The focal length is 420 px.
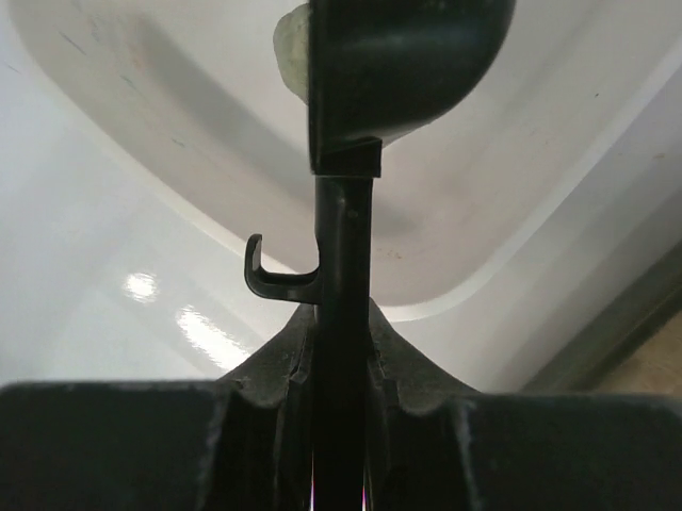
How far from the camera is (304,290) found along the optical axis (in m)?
0.101

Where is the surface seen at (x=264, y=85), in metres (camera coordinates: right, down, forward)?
(-0.050, -0.106, 0.259)

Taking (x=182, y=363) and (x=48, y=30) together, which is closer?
(x=48, y=30)

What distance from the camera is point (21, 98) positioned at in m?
0.266

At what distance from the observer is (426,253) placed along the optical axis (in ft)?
0.826

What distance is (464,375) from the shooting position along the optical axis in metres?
0.285

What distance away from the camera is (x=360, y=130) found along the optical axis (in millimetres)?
78

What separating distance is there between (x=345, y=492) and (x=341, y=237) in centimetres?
5.8

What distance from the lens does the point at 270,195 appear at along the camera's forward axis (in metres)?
0.267

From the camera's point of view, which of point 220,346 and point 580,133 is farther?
point 220,346

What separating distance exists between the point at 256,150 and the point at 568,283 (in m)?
0.222

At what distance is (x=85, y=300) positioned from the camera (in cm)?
28.4

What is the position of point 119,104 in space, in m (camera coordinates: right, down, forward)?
(-0.131, -0.088, 0.241)

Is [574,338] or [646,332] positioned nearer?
[646,332]

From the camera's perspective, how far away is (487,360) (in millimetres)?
283

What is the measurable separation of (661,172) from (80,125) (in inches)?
13.27

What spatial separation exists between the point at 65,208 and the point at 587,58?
340mm
